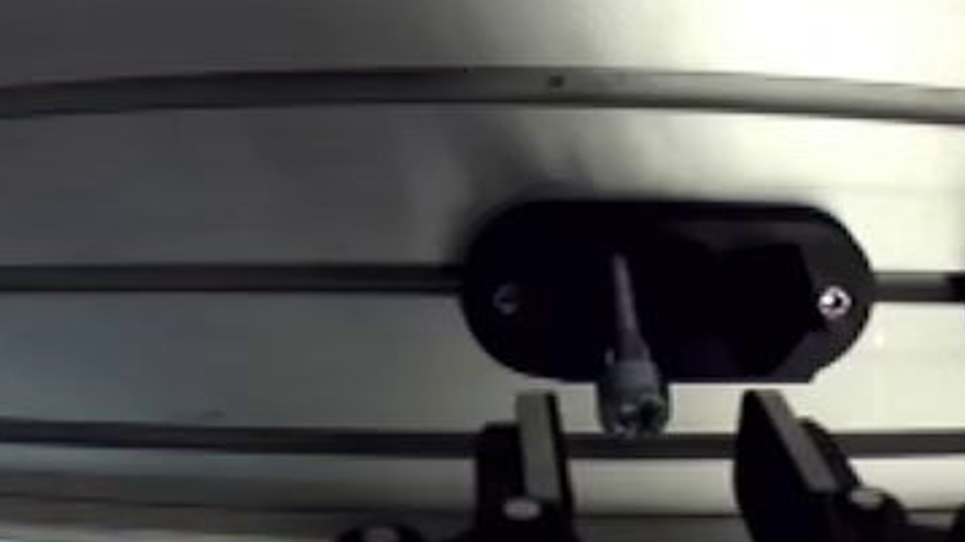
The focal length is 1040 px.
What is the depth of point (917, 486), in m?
0.287
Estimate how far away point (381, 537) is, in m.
0.130
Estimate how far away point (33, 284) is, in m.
0.268
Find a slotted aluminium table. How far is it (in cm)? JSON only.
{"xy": [141, 165], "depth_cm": 24.8}
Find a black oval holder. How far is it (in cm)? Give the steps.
Location: (761, 295)
Edge pixels: (461, 287), (874, 296)
Size in pixels = √((874 - 461)² + (296 - 287)²) = 413 px
Physical size ≈ 10.4 cm
Depth = focal length · physical size / size in pixels = 1040 · 10.4 / 413 = 26.2 cm
